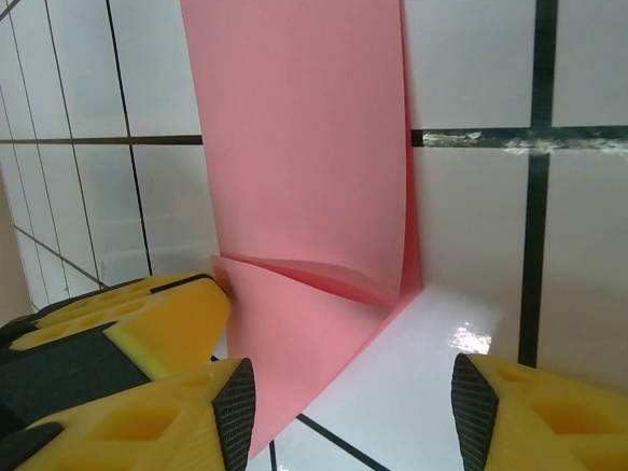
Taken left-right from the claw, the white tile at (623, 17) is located 4.2cm right.
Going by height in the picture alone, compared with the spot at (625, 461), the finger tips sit higher.
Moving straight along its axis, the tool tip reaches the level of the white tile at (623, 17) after 0.7cm.
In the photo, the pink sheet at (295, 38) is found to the left of the gripper.
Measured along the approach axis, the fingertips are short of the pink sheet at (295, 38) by 6.1cm.
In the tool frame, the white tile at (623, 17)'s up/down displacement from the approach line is 7.1cm up.
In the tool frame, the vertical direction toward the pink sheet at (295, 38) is up.
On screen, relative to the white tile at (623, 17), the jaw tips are lower.
